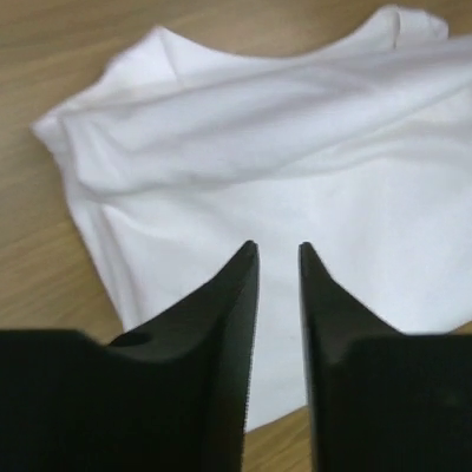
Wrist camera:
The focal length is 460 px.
Moving straight along its axis, the tool tip reaches the level of the white cloth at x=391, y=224 after 80 mm.
The horizontal offset in the image from the tool tip to the white cloth is 63 mm to the right.
